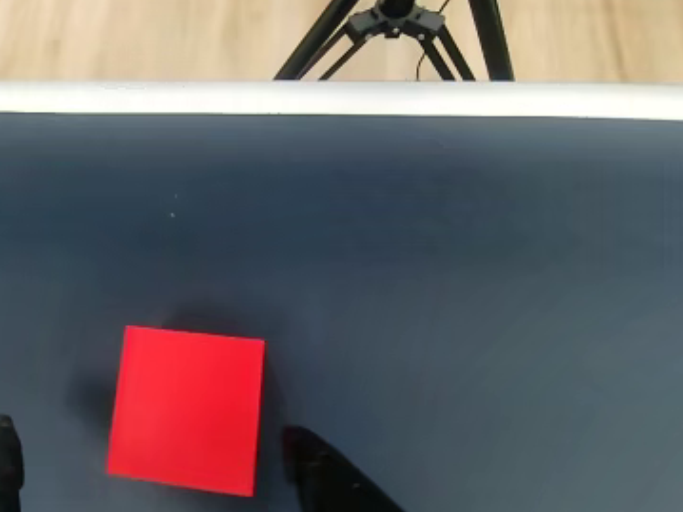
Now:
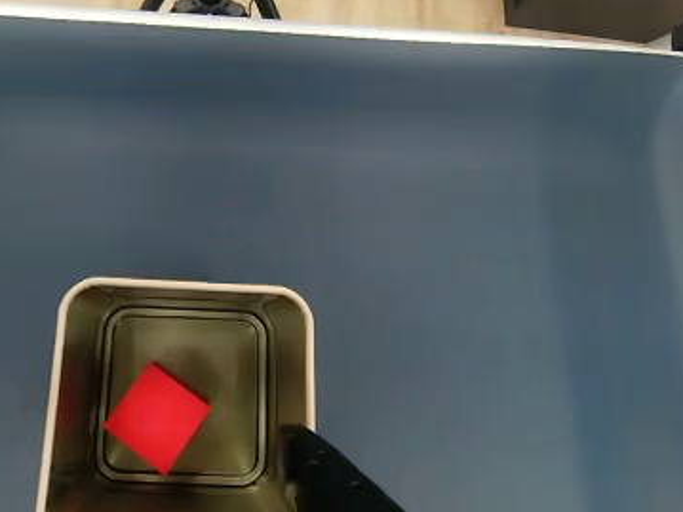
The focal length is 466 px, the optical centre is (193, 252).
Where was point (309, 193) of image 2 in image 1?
out of view
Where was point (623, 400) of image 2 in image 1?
out of view
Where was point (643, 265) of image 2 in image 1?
out of view
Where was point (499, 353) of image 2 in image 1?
out of view
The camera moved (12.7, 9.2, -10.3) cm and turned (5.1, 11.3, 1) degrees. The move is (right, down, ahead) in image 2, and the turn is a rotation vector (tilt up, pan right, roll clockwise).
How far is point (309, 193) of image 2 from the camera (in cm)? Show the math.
Same point in image 1: out of view, so can't triangulate
Estimated depth ≈ 24.0 cm
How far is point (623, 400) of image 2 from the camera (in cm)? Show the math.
Same point in image 1: out of view, so can't triangulate
Estimated depth ≈ 23.8 cm
